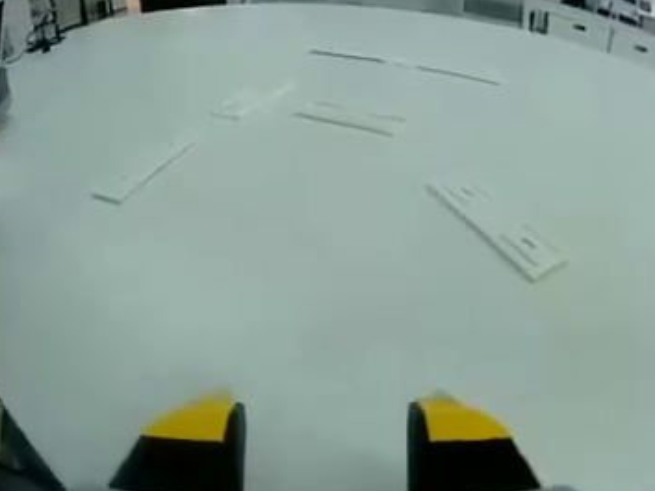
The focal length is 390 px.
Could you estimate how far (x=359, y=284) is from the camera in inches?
7.99

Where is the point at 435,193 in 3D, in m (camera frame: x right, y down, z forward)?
(0.075, -0.035, 0.262)

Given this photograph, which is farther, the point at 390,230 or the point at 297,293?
the point at 390,230

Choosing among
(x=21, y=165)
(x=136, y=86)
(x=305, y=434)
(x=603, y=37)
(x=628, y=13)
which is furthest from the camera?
(x=628, y=13)

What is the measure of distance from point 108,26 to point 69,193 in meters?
1.302

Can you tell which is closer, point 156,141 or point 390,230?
point 390,230

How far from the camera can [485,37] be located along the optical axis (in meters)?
0.695

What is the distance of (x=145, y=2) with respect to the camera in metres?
2.610

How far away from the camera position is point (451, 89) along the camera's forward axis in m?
0.424

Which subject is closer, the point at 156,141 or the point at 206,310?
the point at 206,310

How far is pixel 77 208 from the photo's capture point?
0.852ft

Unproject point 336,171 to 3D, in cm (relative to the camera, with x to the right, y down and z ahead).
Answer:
(0.7, -5.5, 28.7)

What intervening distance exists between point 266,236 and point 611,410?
0.211 metres

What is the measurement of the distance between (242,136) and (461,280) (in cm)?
23.2

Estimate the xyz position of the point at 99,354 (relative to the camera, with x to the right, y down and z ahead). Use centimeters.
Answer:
(-11.3, 5.7, 16.6)

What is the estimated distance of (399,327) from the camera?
0.596 feet

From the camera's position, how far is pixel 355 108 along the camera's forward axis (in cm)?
37.7

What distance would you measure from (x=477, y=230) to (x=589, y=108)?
350 millimetres

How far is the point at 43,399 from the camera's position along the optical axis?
0.469 ft

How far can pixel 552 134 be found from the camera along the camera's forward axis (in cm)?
34.0

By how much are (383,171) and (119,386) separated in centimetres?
22.5

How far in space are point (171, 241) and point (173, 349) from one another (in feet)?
0.266

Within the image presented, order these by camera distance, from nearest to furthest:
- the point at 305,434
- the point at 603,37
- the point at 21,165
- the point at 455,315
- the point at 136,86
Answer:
the point at 305,434, the point at 455,315, the point at 21,165, the point at 136,86, the point at 603,37
